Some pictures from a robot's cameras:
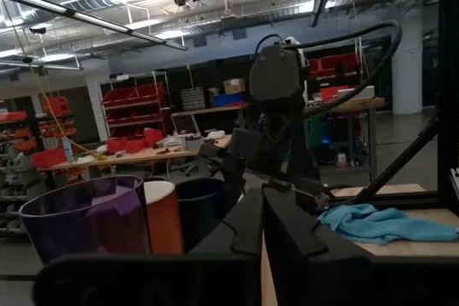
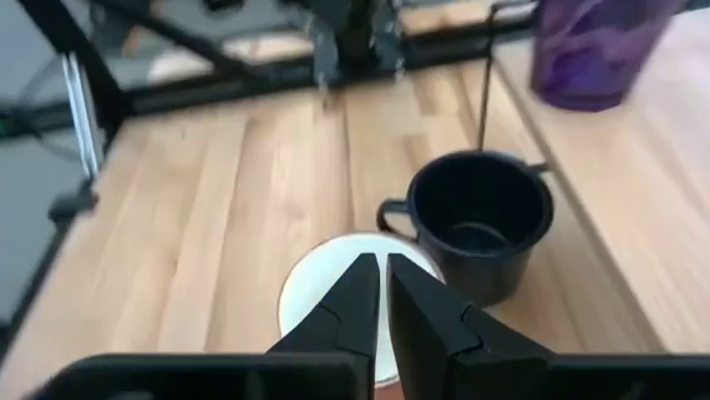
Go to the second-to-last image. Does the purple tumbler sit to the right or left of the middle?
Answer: left
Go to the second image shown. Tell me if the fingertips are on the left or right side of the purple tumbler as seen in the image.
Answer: left
